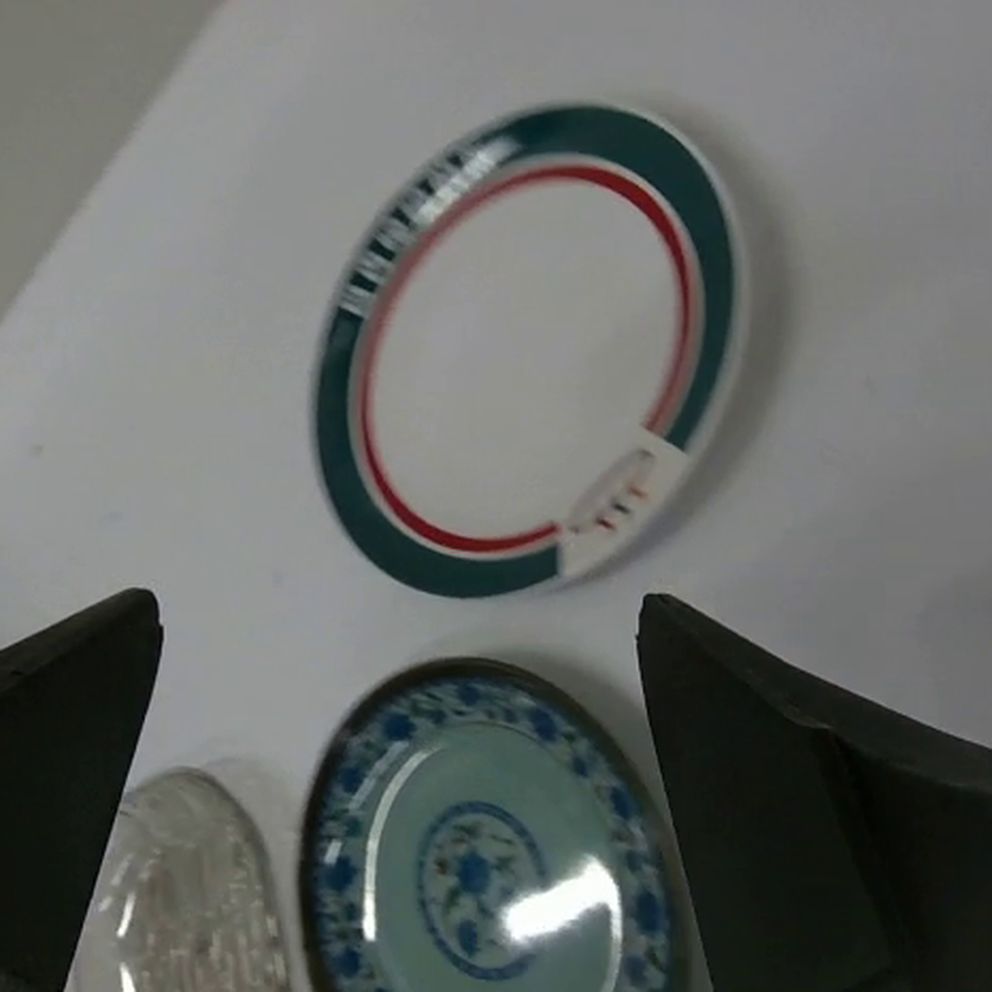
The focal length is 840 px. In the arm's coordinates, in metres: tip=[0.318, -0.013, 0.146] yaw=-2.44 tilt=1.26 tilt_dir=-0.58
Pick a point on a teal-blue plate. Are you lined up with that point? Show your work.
Teal-blue plate: pixel (482, 867)
Where the gripper would land if lowered straight down: (704, 665)
Gap right in the image ≈ -0.079 m
Gap up in the image ≈ -0.061 m
Image right, in the arm's axes = (cos(yaw), sin(yaw)) = (cos(-2.44), sin(-2.44)) = (-0.764, -0.645)
Image up, in the arm's axes = (-sin(yaw), cos(yaw)) = (0.645, -0.764)
Move = gap right × image right + gap up × image up = -0.079 × (-0.764, -0.645) + (-0.061) × (0.645, -0.764) = (0.021, 0.098) m
Goal = tip + move = (0.318, -0.013) + (0.021, 0.098) = (0.339, 0.085) m
Length of the move = √(0.021² + 0.098²) = 0.100 m
Lined up (within 0.02 m)? 0.100 ≥ 0.02, so no
